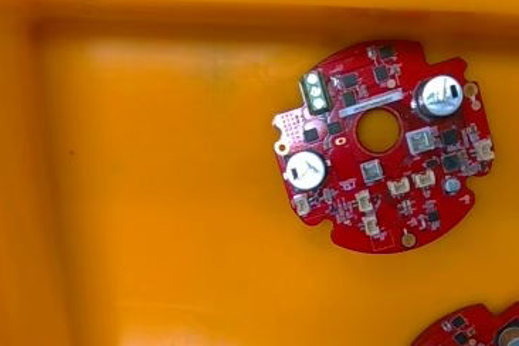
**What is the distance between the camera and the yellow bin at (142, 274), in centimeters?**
27.5cm

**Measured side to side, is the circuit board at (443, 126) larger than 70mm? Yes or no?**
Yes

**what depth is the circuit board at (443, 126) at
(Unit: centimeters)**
23.7cm

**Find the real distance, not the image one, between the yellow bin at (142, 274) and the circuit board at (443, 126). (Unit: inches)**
6.2in

